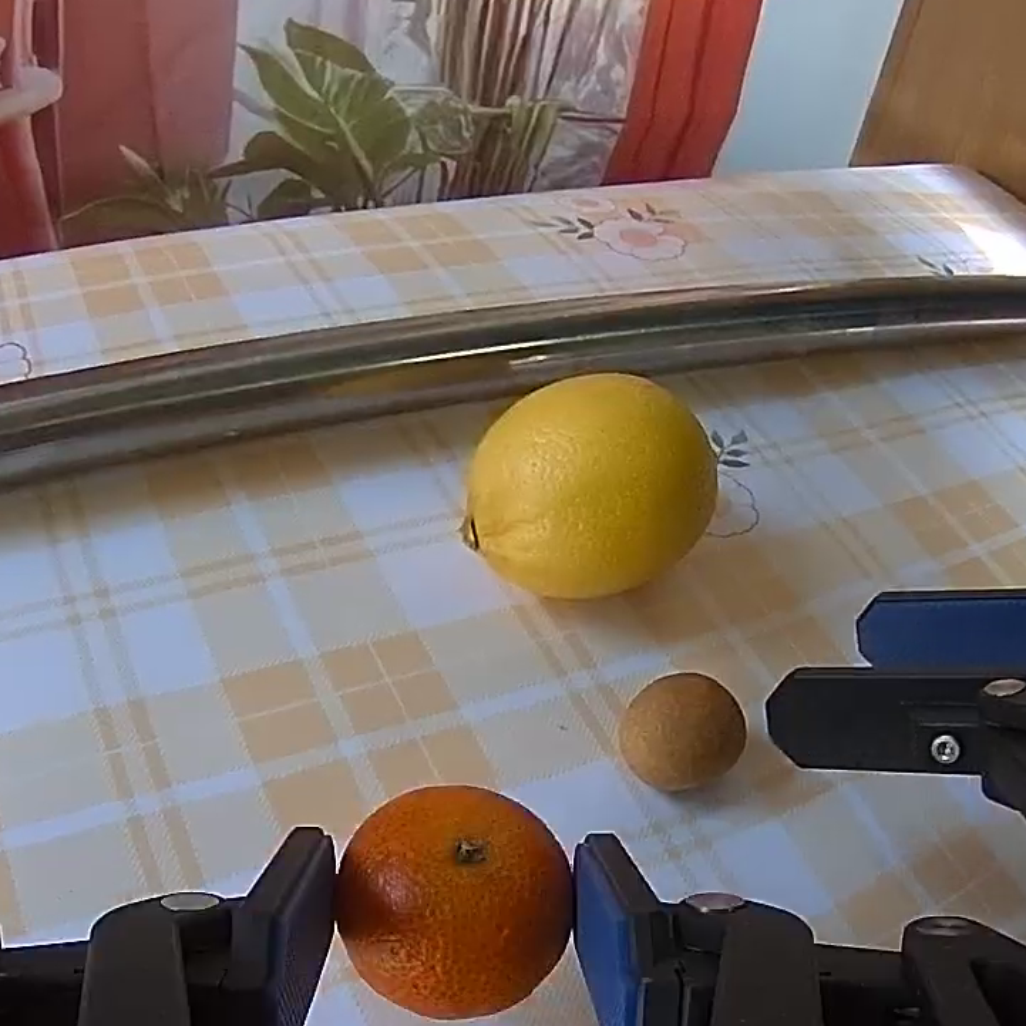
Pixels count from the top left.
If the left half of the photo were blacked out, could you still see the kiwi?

Yes.

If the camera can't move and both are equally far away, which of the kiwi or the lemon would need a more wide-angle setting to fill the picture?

The lemon.

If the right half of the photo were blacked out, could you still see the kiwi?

No.

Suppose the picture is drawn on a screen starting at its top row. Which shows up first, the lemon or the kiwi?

The lemon.

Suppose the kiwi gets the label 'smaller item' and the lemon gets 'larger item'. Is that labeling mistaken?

No.

